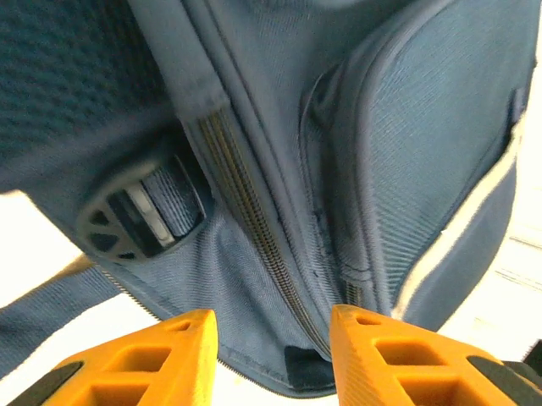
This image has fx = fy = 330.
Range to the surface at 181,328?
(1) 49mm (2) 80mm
2
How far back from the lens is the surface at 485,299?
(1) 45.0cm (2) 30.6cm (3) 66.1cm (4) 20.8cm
3
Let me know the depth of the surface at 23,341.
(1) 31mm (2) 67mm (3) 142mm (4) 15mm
3
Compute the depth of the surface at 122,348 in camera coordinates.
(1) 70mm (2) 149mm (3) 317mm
1
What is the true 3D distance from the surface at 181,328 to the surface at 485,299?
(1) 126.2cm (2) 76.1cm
2
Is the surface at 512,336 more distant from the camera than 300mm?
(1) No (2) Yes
2
